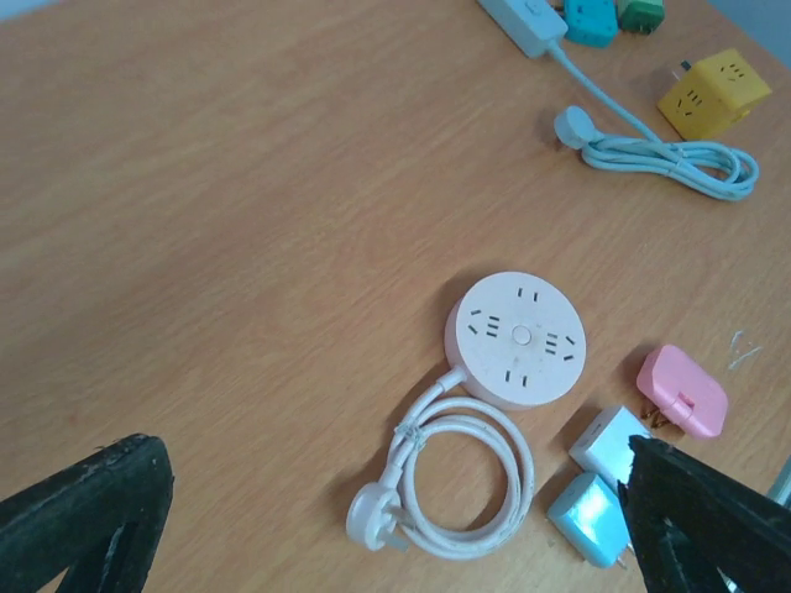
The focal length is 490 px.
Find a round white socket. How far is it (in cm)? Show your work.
Pixel: (514, 334)
Endpoints: (479, 282), (551, 400)
Size in the image = √((551 − 479)² + (400 − 282)²) = 138 px
True size ≈ 9.7 cm
Depth = focal length × true size ÷ size in the image = 490 × 9.7 ÷ 138 = 34.4 cm
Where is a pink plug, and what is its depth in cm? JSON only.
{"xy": [671, 379], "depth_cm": 35.9}
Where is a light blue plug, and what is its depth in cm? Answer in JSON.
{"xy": [586, 513], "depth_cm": 31.3}
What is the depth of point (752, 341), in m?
0.42
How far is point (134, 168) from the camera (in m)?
0.38
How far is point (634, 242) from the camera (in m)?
0.43
